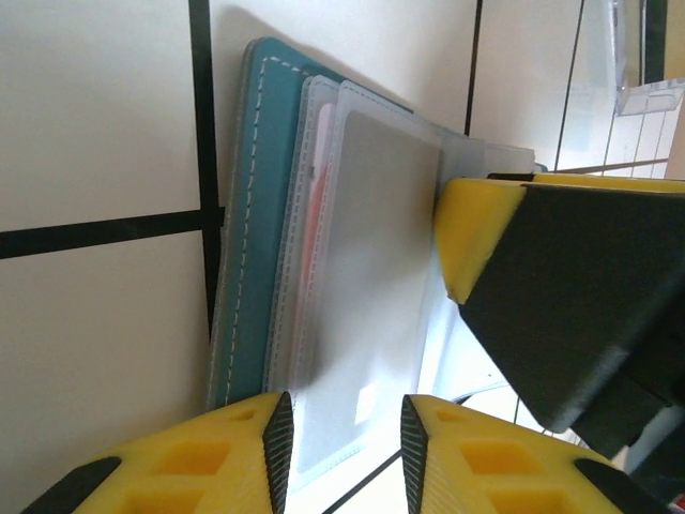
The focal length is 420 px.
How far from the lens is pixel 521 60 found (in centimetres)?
16.6

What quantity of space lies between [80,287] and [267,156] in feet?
0.13

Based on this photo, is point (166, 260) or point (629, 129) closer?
point (166, 260)

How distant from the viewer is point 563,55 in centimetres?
19.6

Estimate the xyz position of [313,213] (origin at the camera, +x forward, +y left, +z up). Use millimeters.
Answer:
(89, 6, 10)

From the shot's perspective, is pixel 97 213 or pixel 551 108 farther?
pixel 551 108

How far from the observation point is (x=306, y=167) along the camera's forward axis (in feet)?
0.28

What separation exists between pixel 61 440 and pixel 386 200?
0.08 m

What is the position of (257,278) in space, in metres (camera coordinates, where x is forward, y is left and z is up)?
(0.086, 0.017, -0.004)

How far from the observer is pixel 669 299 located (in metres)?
0.08

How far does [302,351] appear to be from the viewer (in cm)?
9.8

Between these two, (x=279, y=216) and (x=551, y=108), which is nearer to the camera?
(x=279, y=216)

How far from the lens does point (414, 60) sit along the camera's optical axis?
11.9cm

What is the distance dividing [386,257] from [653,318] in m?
0.06

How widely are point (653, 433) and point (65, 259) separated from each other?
0.406 ft

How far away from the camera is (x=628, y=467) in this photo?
0.322ft

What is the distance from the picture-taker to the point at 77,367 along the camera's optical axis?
0.07 m

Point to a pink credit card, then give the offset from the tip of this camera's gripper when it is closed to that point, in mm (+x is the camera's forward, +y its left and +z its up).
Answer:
(314,209), offset (-5, 7, 45)
